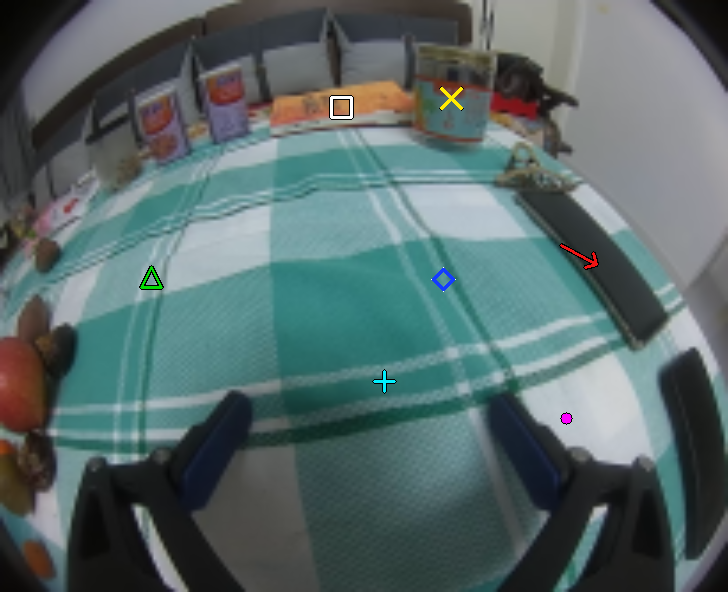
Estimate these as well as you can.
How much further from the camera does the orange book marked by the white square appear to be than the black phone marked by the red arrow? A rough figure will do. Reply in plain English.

Depth-wise, the orange book marked by the white square exceeds the black phone marked by the red arrow by 16 centimeters.

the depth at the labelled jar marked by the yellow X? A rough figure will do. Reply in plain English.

The distance between the lens and the labelled jar marked by the yellow X is 22 centimeters.

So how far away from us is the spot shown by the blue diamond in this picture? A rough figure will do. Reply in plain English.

The camera depth at the spot shown by the blue diamond is 15 centimeters.

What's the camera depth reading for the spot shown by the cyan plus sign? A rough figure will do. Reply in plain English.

The camera is separated from the spot shown by the cyan plus sign by 11 centimeters.

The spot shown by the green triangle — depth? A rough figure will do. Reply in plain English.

The camera sees the spot shown by the green triangle at a depth of 16 centimeters.

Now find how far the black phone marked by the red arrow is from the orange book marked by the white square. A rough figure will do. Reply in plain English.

The straight-line distance between the orange book marked by the white square and the black phone marked by the red arrow is 35 centimeters.

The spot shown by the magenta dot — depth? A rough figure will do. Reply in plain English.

The spot shown by the magenta dot appears at a camera distance of 10 centimeters.

